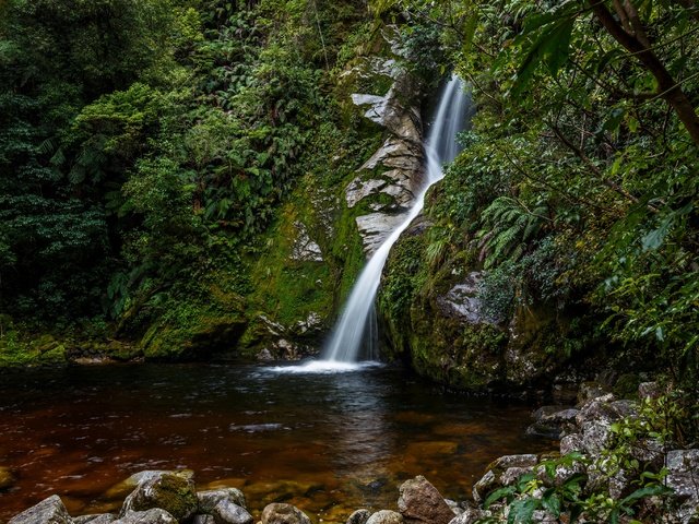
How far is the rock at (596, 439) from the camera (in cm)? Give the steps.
Endpoints: (594, 419), (594, 456)
Physical size ≈ 24.7 cm
Apparent size = 456 − 419 = 37 px
Focal length ≈ 470 px
Depth = focal length × physical size ÷ apparent size = 470 × 24.7 ÷ 37 = 313.8 cm
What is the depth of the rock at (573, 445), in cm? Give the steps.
Endpoints: (559, 444), (583, 444)
Physical size ≈ 19.2 cm
Apparent size = 583 − 559 = 24 px
Depth = focal length × physical size ÷ apparent size = 470 × 19.2 ÷ 24 = 376.0 cm
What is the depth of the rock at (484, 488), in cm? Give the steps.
Endpoints: (494, 473), (473, 498)
Physical size ≈ 27.7 cm
Apparent size = √((494 − 473)² + (498 − 473)²) = 33 px
Depth = focal length × physical size ÷ apparent size = 470 × 27.7 ÷ 33 = 394.5 cm
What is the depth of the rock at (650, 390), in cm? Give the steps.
Endpoints: (637, 390), (660, 390)
Physical size ≈ 19.8 cm
Apparent size = 660 − 637 = 23 px
Depth = focal length × physical size ÷ apparent size = 470 × 19.8 ÷ 23 = 404.6 cm
